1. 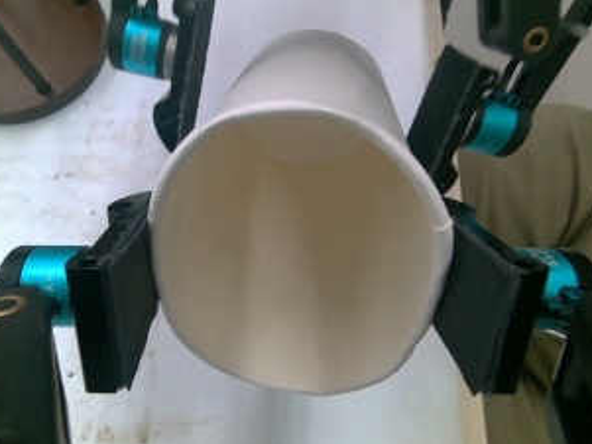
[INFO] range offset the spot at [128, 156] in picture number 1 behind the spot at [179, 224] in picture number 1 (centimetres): 13
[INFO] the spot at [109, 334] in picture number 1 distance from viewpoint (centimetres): 7
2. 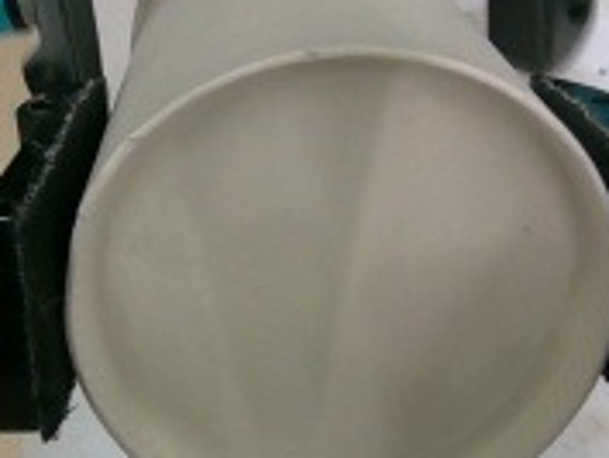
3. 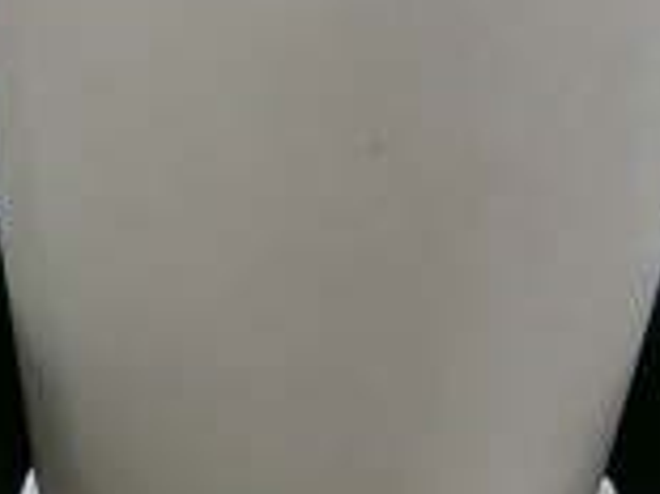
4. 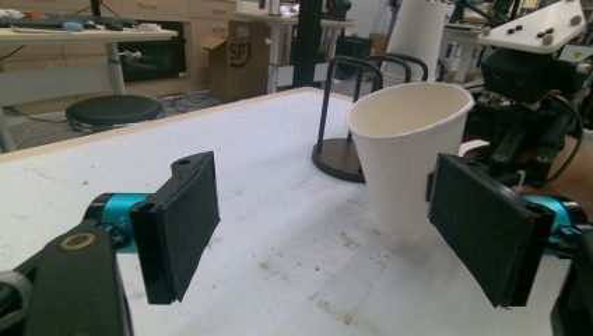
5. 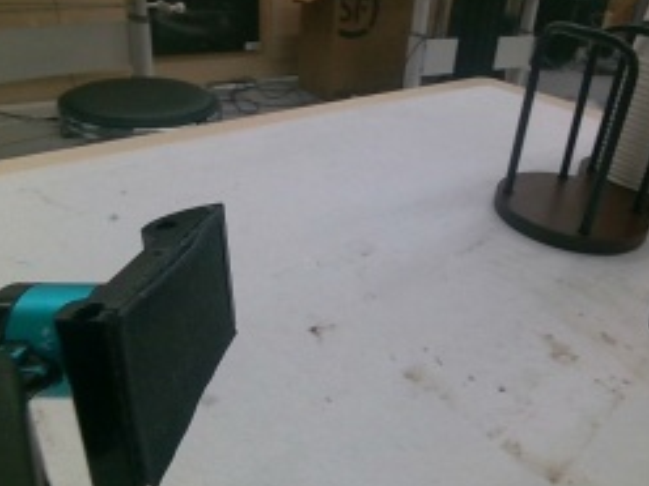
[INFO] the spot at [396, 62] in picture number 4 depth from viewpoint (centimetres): 36
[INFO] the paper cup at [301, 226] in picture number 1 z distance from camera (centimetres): 13
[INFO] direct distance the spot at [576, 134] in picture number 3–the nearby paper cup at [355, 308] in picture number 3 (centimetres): 2
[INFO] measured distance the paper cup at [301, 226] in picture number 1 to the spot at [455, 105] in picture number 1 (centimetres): 5
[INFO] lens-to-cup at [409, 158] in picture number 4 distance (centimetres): 19
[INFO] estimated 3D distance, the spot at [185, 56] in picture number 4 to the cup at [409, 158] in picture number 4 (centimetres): 297
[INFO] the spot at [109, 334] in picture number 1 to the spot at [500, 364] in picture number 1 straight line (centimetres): 7
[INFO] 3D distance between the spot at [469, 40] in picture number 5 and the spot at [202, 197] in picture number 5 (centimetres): 138
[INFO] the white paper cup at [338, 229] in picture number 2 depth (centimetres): 7
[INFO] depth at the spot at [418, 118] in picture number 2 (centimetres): 7
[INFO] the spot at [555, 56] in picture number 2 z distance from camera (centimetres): 13
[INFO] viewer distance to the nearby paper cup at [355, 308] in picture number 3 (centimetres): 7
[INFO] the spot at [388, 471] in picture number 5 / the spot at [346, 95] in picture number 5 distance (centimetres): 276
